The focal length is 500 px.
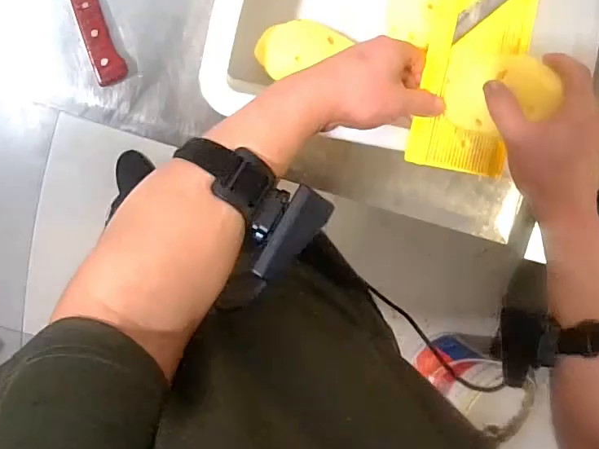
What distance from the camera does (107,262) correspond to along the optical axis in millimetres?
260

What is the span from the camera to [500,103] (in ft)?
1.155

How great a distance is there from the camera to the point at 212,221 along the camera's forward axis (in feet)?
0.968

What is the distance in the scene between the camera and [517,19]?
416 millimetres

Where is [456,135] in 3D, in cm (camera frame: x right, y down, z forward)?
(14.0, -8.1, 43.1)

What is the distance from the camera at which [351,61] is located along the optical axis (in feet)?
1.179

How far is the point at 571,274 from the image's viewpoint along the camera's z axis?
33.1cm

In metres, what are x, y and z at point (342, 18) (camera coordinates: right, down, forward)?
(0.040, -0.226, 0.517)

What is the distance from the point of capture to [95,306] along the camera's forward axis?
251 mm

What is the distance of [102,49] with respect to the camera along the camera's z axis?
43.0 cm

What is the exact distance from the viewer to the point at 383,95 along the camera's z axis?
36.0 cm

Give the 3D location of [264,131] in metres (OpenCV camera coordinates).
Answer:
(-0.024, -0.060, 0.322)
